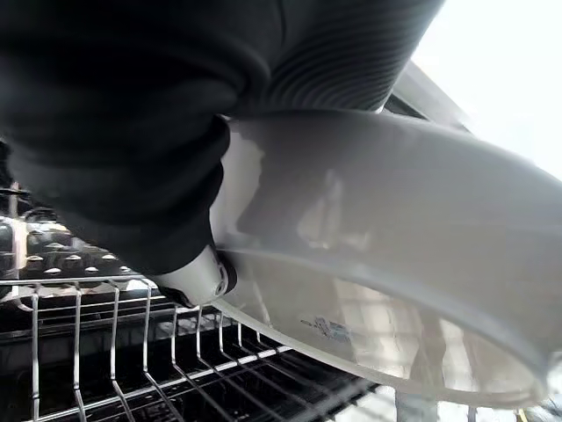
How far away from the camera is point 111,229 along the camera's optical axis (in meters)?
0.069

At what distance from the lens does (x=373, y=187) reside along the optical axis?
79 millimetres

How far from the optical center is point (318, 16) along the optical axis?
0.060m

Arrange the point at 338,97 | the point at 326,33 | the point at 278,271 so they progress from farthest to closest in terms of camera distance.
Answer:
the point at 278,271, the point at 338,97, the point at 326,33

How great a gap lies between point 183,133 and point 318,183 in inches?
1.65

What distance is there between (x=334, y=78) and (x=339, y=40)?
1.3 cm

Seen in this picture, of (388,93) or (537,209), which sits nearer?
(537,209)

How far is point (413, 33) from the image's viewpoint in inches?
2.77

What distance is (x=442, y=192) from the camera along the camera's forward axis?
0.076 meters

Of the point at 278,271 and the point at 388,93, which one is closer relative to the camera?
the point at 388,93

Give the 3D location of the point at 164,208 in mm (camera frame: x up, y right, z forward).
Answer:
(4, -24, 65)

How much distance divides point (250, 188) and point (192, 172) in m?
0.032

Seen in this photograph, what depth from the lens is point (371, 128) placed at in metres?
0.082

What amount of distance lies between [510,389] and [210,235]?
6.70 inches

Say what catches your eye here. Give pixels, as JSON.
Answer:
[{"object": "plate", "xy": [386, 247]}]

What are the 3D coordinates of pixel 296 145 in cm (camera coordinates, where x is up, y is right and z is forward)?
(2.5, 0.9, 8.7)

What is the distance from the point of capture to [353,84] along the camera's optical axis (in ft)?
0.277

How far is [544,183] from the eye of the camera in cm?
7.5
